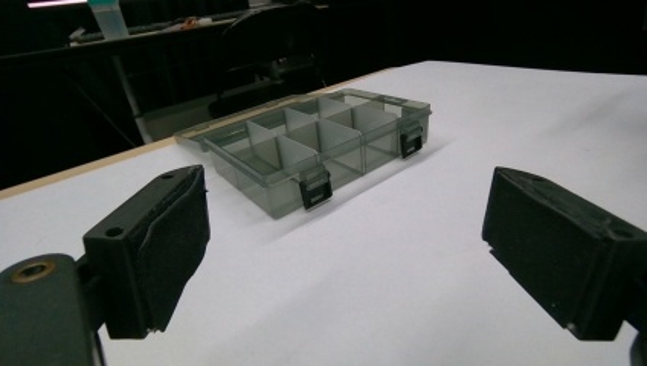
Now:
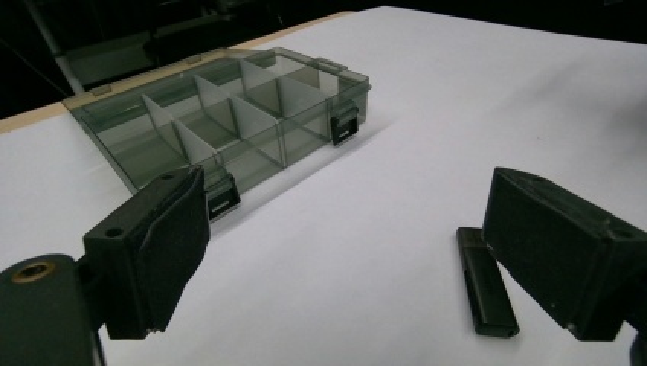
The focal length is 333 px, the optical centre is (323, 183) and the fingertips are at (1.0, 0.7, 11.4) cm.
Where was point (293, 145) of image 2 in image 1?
[369, 158]
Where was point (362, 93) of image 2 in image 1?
[424, 117]
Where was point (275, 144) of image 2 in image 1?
[357, 152]
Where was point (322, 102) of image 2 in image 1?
[394, 122]
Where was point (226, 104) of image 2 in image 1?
[313, 126]
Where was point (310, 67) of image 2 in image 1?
[376, 101]
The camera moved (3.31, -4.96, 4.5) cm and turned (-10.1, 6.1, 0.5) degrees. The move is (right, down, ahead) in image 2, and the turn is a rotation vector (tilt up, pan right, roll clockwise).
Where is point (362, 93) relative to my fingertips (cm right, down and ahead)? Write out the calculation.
In image 1: (424, 117)
Lens distortion: small
Without the rotation = (424, 117) rotated by (10.1, -6.1, -0.5) degrees = (390, 55)
Disparity in y = 55 − 93 = -38 px
Pixels from centre = 55 − 183 = -128 px
Depth = (focal length × move down − pixels from centre × move ahead) ÷ disparity = (333 × (-4.96) − (-128) × 4.5) ÷ (-38) = (-1651.68 − (-576)) ÷ (-38) = -1075.68 ÷ (-38) = 28.3 cm
Right of the camera = (x − centre x) × depth ÷ focal length = (362 − 323) × 28.3 ÷ 333 = 3.3 cm
Down from the camera = (y − centre y) × depth ÷ focal length = (93 − 183) × 28.3 ÷ 333 = -7.6 cm
Offset = (right, down, depth) − fingertips = (3.3, -7.6, 28.3) − (1.0, 0.7, 11.4) = (2.3, -8.3, 16.9) cm
Between the fingers? no
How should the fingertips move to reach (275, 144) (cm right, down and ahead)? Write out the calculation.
In image 1: (357, 152)
Lens distortion: small
Without the rotation = (357, 152) rotated by (10.1, -6.1, -0.5) degrees = (321, 91)
Disparity in y = 91 − 144 = -53 px
Pixels from centre = 91 − 183 = -92 px
Depth = (focal length × move down − pixels from centre × move ahead) ÷ disparity = (333 × (-4.96) − (-92) × 4.5) ÷ (-53) = (-1651.68 − (-414)) ÷ (-53) = -1237.68 ÷ (-53) = 23.4 cm
Right of the camera = (x − centre x) × depth ÷ focal length = (275 − 323) × 23.4 ÷ 333 = -3.4 cm
Down from the camera = (y − centre y) × depth ÷ focal length = (144 − 183) × 23.4 ÷ 333 = -2.7 cm
Offset = (right, down, depth) − fingertips = (-3.4, -2.7, 23.4) − (1.0, 0.7, 11.4) = (-4.4, -3.4, 12.0) cm
Between the fingers? no
